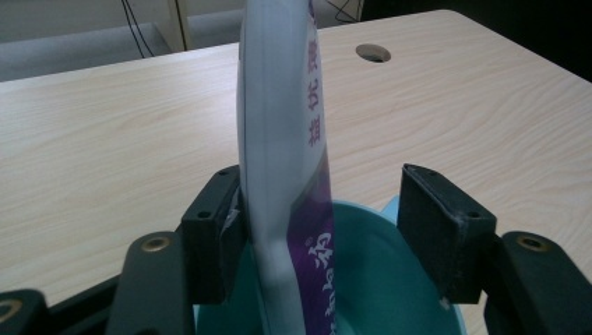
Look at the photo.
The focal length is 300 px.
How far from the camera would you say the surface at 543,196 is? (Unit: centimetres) approx. 27.1 centimetres
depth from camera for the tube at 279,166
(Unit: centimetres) approx. 7.5 centimetres
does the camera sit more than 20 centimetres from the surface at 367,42 yes
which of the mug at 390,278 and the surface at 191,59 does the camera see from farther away the surface at 191,59
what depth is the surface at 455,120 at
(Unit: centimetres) approx. 33.0 centimetres
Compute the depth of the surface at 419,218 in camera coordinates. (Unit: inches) approx. 3.5 inches
